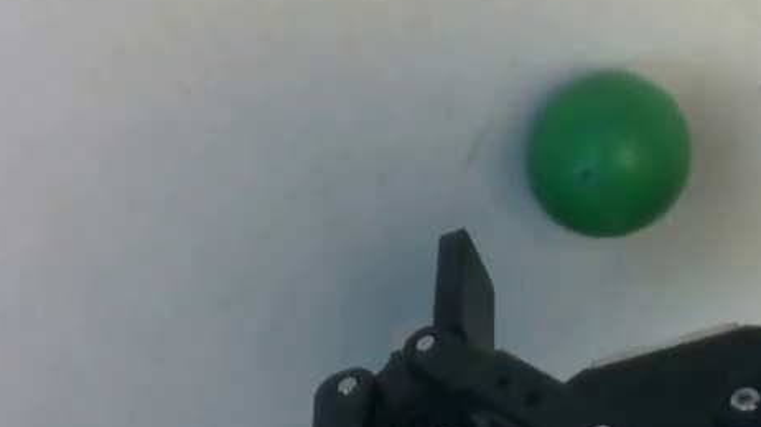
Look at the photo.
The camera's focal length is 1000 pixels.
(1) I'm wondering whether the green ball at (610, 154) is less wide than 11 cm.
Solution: Yes
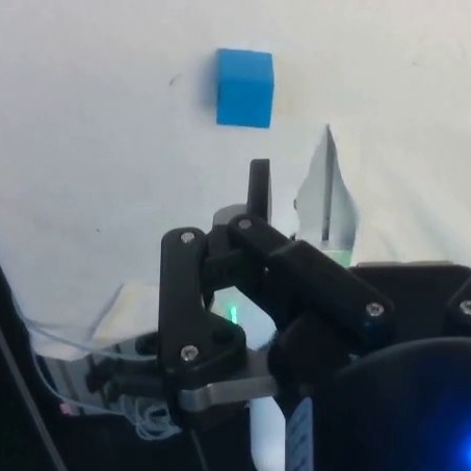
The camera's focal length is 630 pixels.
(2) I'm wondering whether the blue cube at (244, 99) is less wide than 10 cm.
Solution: Yes
